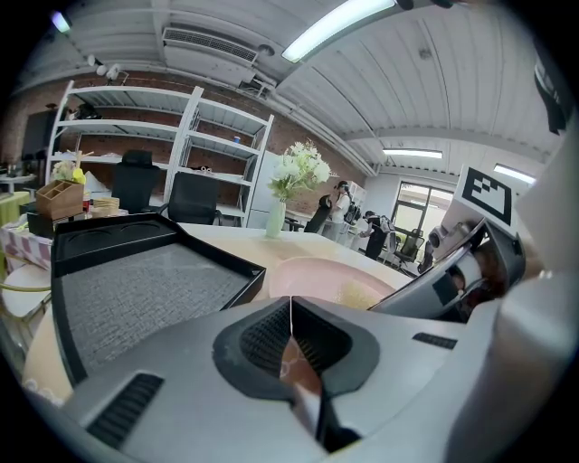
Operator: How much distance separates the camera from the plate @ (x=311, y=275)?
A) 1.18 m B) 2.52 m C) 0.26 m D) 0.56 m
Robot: C
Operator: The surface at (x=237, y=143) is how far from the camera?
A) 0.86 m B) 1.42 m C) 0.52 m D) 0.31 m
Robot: B
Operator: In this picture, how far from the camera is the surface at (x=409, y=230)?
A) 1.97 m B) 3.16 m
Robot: B
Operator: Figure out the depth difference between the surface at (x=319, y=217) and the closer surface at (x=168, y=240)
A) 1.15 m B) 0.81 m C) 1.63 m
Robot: C
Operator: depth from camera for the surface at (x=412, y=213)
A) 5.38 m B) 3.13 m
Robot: B
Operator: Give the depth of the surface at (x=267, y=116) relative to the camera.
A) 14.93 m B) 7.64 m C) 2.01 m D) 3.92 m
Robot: C
